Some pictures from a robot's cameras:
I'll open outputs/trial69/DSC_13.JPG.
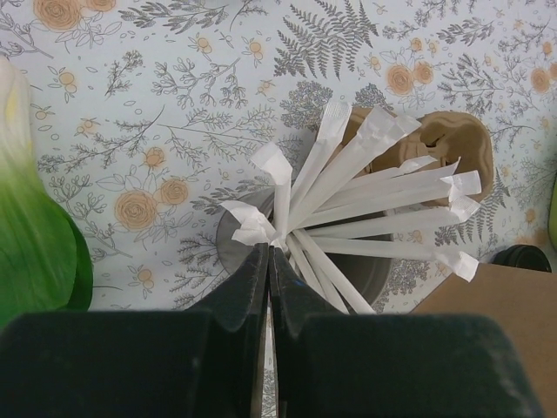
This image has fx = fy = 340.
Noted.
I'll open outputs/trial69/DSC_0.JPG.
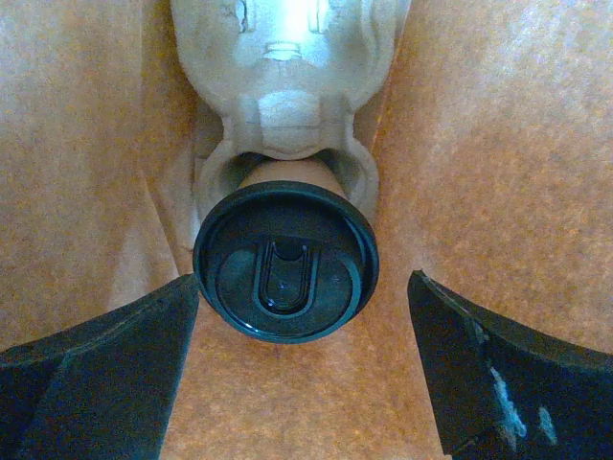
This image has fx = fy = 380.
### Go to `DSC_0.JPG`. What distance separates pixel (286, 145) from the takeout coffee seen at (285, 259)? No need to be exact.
3 inches.

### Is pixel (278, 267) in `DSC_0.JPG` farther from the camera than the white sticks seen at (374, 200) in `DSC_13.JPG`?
No.

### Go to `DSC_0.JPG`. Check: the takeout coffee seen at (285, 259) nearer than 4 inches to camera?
No.

